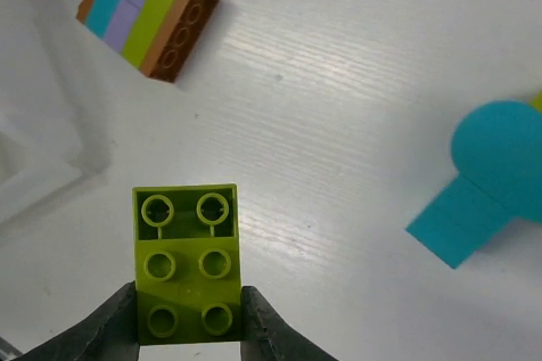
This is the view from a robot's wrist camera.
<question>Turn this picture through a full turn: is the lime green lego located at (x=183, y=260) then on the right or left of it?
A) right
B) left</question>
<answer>B</answer>
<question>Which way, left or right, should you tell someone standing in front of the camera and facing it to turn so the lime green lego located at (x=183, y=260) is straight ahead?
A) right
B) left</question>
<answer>A</answer>
